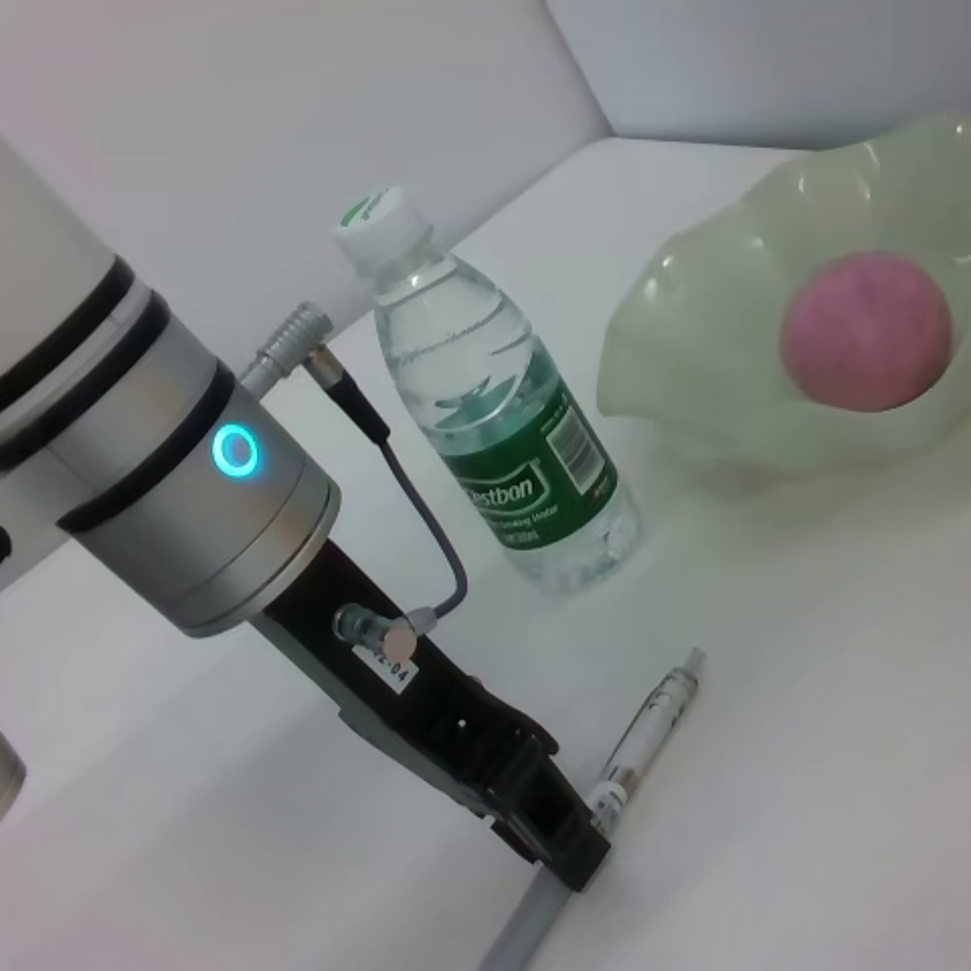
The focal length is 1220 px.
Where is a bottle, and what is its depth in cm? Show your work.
Position in the image: (484, 393)
Edges: (364, 199), (600, 577)
Size in pixels = √((600 - 364)² + (577 - 199)²) = 446 px
Physical size ≈ 18.0 cm
Distance from the camera = focal length · physical size / size in pixels = 1220 · 18.0 / 446 = 49.2 cm
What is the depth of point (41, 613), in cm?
77.8
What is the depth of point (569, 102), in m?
0.928
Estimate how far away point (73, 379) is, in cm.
26.8
